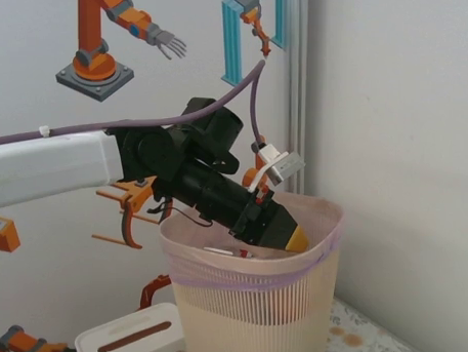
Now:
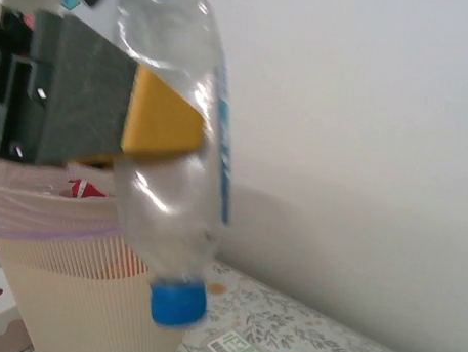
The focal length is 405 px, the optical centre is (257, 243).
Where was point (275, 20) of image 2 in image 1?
[426, 84]
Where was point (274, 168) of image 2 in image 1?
[419, 225]
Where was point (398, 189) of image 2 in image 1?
out of view
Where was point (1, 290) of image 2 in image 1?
[170, 323]
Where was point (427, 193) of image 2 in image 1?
out of view
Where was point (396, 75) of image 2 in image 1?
out of view
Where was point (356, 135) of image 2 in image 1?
out of view
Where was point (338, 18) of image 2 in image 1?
out of view
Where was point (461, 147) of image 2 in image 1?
out of view
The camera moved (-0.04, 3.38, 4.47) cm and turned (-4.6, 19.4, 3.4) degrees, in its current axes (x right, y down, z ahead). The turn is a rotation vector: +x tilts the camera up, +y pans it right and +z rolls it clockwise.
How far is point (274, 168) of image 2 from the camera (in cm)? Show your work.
Same point in image 1: (419, 225)
Lens distortion: small
With the camera's turn undone = (419, 225) rotated by (4.6, -19.4, -3.4) degrees = (272, 189)
Disparity in y = 189 - 168 = 21 px
Pixels from centre = 189 - 243 = -54 px
Depth = (focal length · move down - pixels from centre · move ahead) / disparity = (405 · 3.38 - (-54) · 4.47) / 21 = (1368.9 - (-241.38)) / 21 = 1610.28 / 21 = 76.7 cm
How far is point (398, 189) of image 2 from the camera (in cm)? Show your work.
Same point in image 1: out of view, so can't triangulate
Depth ≈ 62.7 cm
